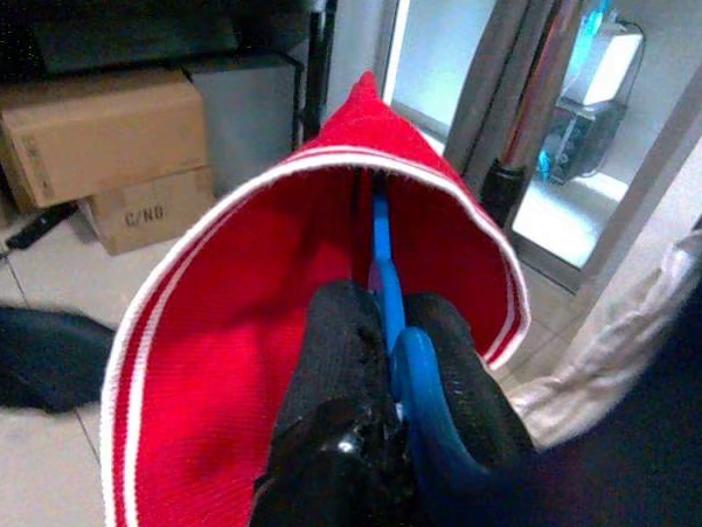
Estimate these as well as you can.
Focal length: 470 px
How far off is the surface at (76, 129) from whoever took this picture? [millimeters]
1053 millimeters, roughly.

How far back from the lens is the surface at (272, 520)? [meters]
0.061 meters.

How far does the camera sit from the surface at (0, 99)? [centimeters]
Approximately 106.1 centimeters.

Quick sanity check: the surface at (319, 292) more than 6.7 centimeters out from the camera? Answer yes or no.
yes

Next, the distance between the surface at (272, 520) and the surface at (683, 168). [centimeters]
Somewhere around 88.9 centimeters.

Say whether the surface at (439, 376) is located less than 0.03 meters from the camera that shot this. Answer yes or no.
no

